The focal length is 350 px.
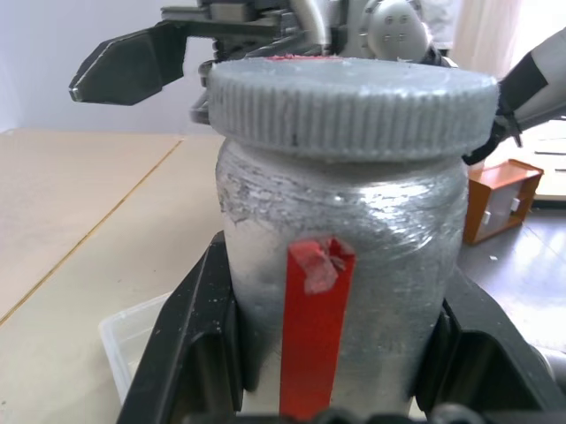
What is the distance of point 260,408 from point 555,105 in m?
0.342

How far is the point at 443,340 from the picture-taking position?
63mm

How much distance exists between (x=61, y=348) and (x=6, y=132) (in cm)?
69.8

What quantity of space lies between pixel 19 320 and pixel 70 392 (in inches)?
3.92

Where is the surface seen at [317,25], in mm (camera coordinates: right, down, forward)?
(14, -77, 141)

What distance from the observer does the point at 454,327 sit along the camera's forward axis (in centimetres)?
6.1

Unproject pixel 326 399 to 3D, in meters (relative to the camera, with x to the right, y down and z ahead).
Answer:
(0.008, 0.035, 0.064)

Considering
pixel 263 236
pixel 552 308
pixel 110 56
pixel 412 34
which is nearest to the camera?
pixel 263 236

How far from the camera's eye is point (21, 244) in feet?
1.227

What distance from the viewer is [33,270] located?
33.6cm

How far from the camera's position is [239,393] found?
2.67 inches

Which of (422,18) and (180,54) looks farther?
(422,18)

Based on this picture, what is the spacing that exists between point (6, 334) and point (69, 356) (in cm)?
6.5

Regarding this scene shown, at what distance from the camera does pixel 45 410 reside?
0.705 feet

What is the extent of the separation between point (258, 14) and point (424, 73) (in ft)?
0.358

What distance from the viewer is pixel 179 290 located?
0.068 metres

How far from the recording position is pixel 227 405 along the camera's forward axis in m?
0.066

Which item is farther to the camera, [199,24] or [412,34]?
[412,34]

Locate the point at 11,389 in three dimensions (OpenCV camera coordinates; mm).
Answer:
(-181, 117, 228)

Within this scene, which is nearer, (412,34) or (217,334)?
(217,334)

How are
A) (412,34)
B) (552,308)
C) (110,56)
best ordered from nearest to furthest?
(110,56)
(412,34)
(552,308)

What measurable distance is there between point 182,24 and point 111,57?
4.1 centimetres

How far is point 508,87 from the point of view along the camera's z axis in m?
0.303
